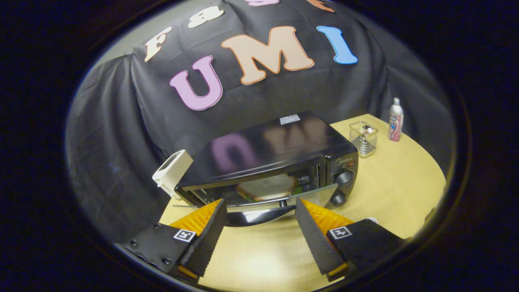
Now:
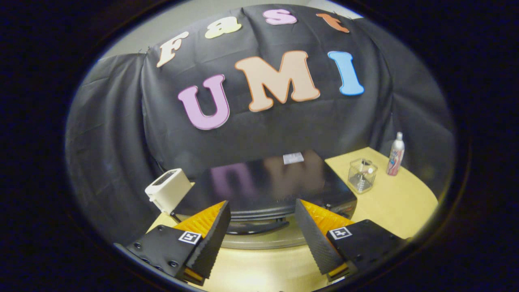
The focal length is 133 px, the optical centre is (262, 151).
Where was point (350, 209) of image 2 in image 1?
[352, 164]
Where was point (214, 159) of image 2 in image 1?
[214, 136]
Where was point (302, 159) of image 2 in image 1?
[299, 119]
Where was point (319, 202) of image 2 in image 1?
[318, 156]
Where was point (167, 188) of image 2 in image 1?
[172, 170]
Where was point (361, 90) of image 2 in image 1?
[355, 60]
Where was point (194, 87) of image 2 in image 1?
[184, 72]
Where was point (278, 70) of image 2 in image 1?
[266, 44]
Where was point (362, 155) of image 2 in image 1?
[362, 119]
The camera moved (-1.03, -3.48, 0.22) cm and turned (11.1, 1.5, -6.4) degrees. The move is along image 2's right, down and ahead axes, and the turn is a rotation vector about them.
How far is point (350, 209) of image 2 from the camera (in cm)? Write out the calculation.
In image 1: (352, 164)
Lens distortion: too large to triangulate
Depth by eye ≈ 15.5 cm
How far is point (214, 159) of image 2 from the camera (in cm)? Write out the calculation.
In image 1: (214, 136)
Lens distortion: small
Without the rotation = (214, 136) rotated by (-11.1, -1.5, 6.4) degrees = (211, 156)
Parallax in x = 211 − 214 = -3 px, too small to triangulate
Depth by eye ≈ 69.0 cm
